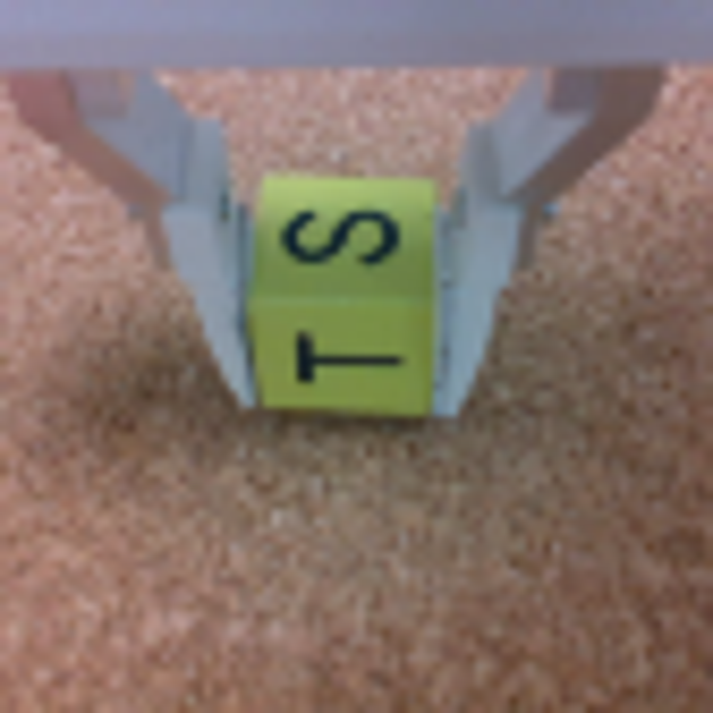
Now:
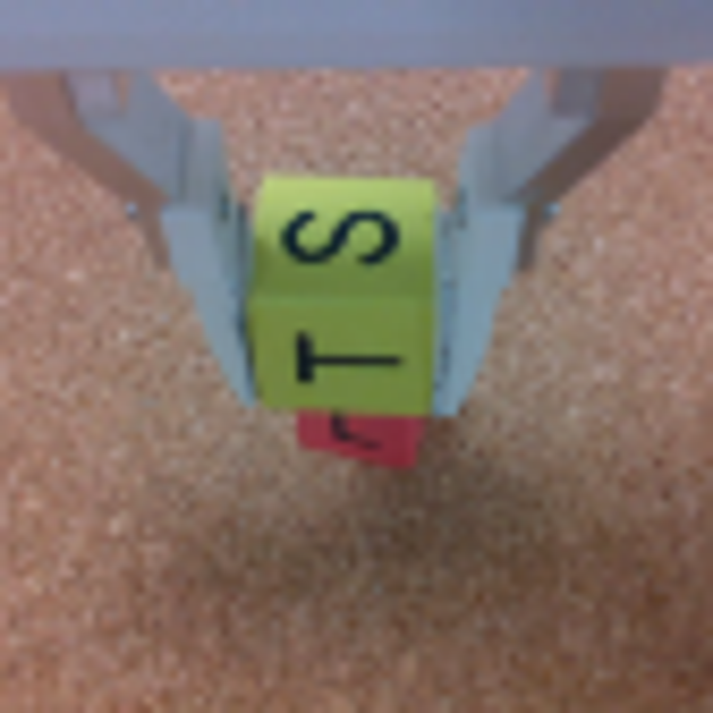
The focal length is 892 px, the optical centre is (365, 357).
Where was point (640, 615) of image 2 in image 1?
out of view
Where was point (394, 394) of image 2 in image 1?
moved
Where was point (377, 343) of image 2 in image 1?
moved
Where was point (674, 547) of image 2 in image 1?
out of view
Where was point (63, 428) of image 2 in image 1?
out of view
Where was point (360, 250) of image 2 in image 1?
moved
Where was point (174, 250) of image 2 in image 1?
moved
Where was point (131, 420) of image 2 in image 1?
out of view
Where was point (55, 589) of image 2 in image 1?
out of view
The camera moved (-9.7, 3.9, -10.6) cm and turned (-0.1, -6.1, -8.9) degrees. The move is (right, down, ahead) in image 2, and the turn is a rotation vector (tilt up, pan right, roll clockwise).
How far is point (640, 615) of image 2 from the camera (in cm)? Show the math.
Same point in image 1: out of view, so can't triangulate
Estimated depth: about 22.4 cm
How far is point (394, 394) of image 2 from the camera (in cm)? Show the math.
Same point in image 1: it moved, so can't triangulate
Estimated depth: about 18.1 cm
